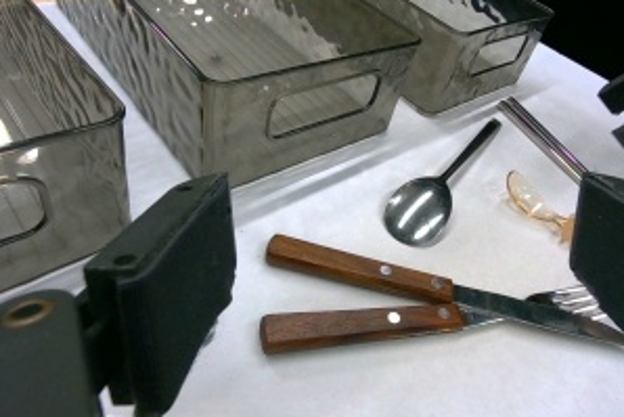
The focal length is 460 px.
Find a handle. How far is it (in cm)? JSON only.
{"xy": [298, 330], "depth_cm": 20.1}
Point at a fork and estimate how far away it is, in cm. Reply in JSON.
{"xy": [570, 298], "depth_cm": 26.4}
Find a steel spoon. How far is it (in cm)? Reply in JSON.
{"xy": [419, 204], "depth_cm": 27.9}
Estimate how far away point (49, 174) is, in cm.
16.8
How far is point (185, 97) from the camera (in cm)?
22.9
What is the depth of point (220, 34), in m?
0.391
